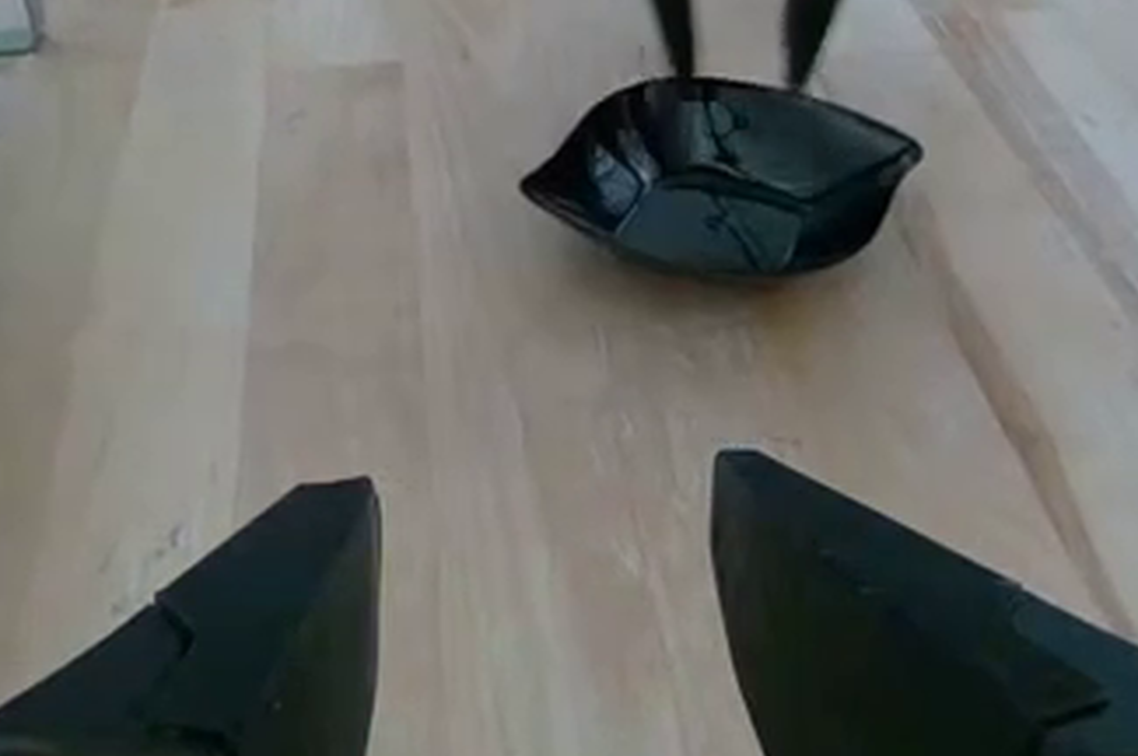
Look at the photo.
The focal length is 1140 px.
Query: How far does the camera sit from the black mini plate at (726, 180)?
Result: About 29.6 cm from the camera.
